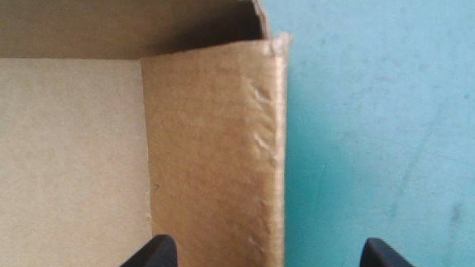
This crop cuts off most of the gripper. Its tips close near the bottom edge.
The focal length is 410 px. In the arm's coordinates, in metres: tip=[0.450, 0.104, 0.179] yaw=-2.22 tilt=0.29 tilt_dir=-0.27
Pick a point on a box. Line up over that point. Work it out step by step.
Box: pixel (144, 94)
Spot straight below the gripper: (284, 202)
Offset right in the picture ≈ -0.074 m
Offset up in the picture ≈ 0.054 m
Picture right, in the arm's axes = (cos(yaw), sin(yaw)) = (cos(-2.22), sin(-2.22)) = (-0.605, -0.797)
Picture up, in the arm's axes = (-sin(yaw), cos(yaw)) = (0.797, -0.605)
Move = offset right × picture right + offset up × picture up = -0.074 × (-0.605, -0.797) + 0.054 × (0.797, -0.605) = (0.088, 0.026) m
New position = tip + move = (0.450, 0.104) + (0.088, 0.026) = (0.538, 0.130) m
Length of the move = √(0.088² + 0.026²) = 0.092 m
Lined up before moving (within 0.02 m)? 0.092 ≥ 0.02, so no
